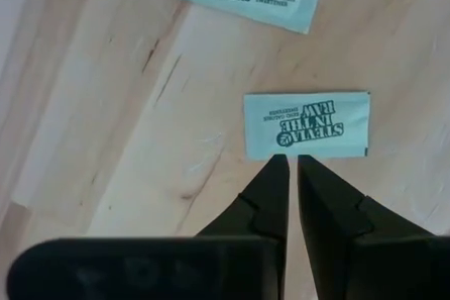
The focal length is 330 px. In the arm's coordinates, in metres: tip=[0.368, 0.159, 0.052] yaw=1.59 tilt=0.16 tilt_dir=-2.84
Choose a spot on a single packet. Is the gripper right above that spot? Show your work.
Single packet: at (307, 125)
Going straight down, the gripper lands at: (292, 130)
Gap right in the image ≈ 0.008 m
Gap up in the image ≈ 0.003 m
Image right, in the arm's axes = (cos(yaw), sin(yaw)) = (cos(1.59), sin(1.59)) = (-0.019, 1.000)
Image up, in the arm's axes = (-sin(yaw), cos(yaw)) = (-1.000, -0.019)
Move = gap right · image right + gap up · image up = 0.008 · (-0.019, 1.000) + 0.003 · (-1.000, -0.019) = (-0.003, 0.008) m
Target = tip + move = (0.368, 0.159) + (-0.003, 0.008) = (0.365, 0.167) m
Distance to move = √((-0.003)² + 0.008²) = 0.009 m
Lined up (within 0.02 m)? 0.009 < 0.02, so yes
